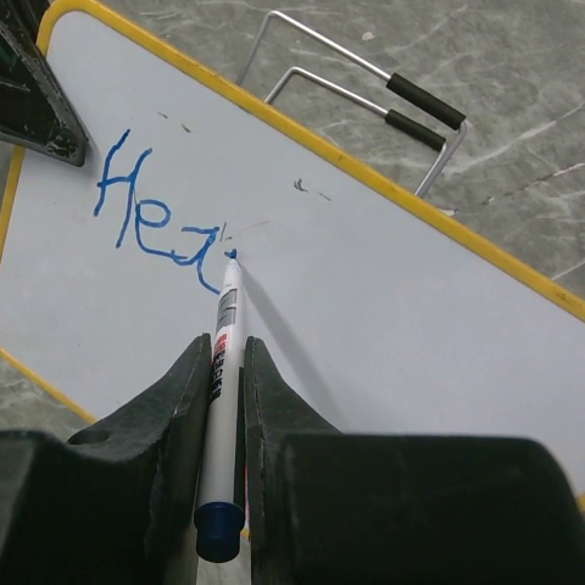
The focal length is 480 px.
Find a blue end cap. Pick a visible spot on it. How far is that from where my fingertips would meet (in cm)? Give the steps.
Where the fingertips would meet: at (228, 349), depth ~ 14.9 cm
Blue end cap: at (218, 521), depth ~ 8.8 cm
Ahead = object depth - fingertip depth = 8.8 - 14.9 = -6.1 cm
Right of the fingertips ~ 0.0 cm
Down from the fingertips ~ 2.4 cm
Distance = sqrt(ahead**2 + right**2 + down**2) = sqrt((-6.1)**2 + 0.0**2 + 2.4**2) = 6.6 cm
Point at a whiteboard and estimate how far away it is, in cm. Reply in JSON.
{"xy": [402, 326], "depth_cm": 19.5}
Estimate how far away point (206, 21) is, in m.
0.440
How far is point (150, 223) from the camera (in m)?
0.221
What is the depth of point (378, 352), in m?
0.203
